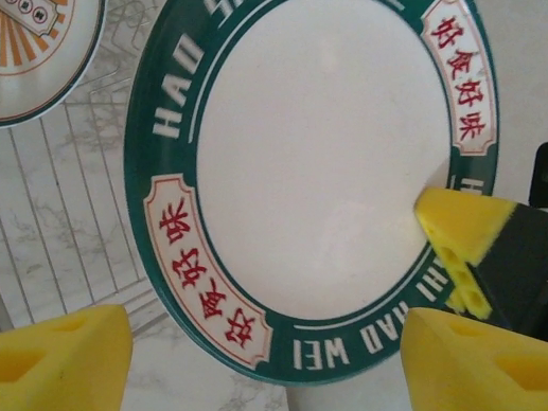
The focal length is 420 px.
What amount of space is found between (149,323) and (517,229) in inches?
15.79

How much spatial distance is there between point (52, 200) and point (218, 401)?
337 mm

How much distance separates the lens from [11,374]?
0.072 metres

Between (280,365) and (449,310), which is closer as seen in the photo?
(280,365)

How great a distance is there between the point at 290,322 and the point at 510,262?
0.099 metres

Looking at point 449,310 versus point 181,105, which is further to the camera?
point 449,310

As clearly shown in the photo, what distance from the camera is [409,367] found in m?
0.092

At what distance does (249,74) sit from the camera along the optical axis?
0.465ft

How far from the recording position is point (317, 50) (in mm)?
157

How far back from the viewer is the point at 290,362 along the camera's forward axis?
158mm

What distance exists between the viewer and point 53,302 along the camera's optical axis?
37.7 centimetres

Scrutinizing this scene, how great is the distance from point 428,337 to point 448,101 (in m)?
0.146

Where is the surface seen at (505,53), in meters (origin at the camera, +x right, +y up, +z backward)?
(0.341, 0.225, -0.613)

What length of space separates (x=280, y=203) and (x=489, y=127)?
0.115 meters

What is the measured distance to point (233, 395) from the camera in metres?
0.576

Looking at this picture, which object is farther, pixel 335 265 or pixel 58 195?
pixel 58 195

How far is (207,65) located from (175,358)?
44.2 cm

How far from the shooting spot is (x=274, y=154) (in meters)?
0.157

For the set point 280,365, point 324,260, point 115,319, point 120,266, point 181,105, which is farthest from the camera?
point 120,266

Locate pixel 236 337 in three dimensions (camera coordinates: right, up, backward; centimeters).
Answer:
(-1.3, -4.6, -14.5)

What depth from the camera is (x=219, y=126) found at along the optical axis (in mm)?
138

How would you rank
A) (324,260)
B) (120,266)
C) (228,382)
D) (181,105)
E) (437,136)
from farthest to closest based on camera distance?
(228,382) > (120,266) > (437,136) > (324,260) > (181,105)

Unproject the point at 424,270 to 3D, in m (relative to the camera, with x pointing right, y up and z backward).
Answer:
(0.071, -0.031, -0.198)
